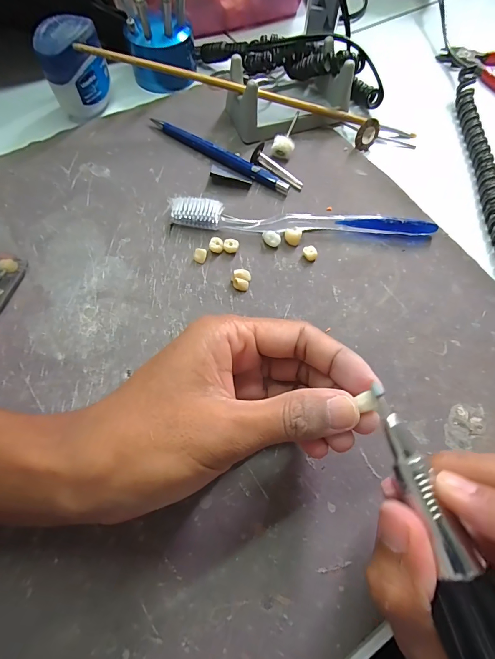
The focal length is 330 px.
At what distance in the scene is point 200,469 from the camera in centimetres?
12.0

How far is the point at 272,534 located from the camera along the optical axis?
0.167 metres

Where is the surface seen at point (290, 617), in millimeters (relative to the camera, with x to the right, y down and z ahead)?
(20, 133, 154)

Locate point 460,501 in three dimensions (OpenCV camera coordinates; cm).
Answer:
(6.9, 5.6, 10.8)

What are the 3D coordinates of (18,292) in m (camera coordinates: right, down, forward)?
(-0.150, -0.025, 0.218)

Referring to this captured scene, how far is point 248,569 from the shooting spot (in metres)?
0.161

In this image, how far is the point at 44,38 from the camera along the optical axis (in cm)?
24.6

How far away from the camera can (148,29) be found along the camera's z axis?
0.902 ft

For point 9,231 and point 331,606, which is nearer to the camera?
point 331,606

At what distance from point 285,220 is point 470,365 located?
153 mm

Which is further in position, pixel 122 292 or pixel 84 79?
pixel 84 79

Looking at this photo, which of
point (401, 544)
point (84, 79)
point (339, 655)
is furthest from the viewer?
point (84, 79)

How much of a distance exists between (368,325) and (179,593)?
178 millimetres

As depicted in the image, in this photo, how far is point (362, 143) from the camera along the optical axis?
28.0 cm

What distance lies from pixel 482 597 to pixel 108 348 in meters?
0.200

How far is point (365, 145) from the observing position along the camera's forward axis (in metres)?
0.282

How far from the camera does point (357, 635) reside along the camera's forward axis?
0.497ft

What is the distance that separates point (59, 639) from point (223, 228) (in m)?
0.242

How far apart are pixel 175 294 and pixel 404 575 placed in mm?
183

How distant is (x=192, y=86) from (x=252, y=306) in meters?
0.236

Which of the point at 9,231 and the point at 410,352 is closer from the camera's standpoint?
the point at 410,352

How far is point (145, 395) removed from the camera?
132 millimetres

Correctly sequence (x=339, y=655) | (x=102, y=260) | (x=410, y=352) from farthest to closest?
(x=102, y=260) → (x=410, y=352) → (x=339, y=655)
